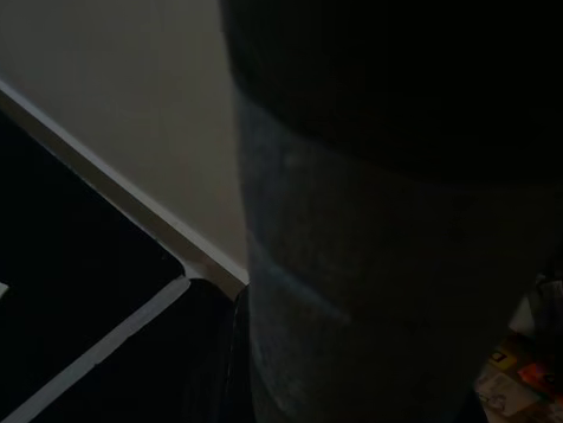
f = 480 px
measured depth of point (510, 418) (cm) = 69.5
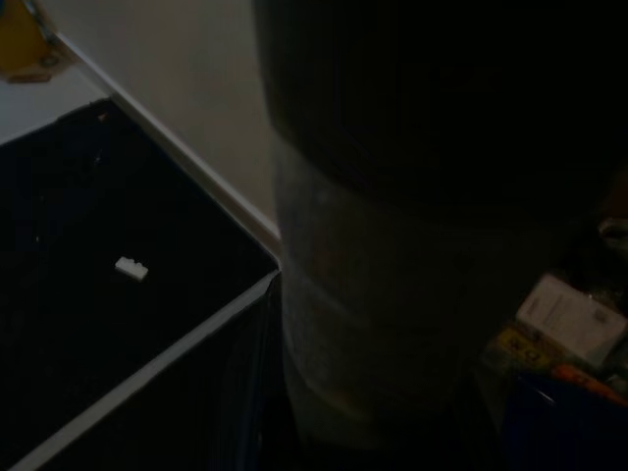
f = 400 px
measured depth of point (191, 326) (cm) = 81.0
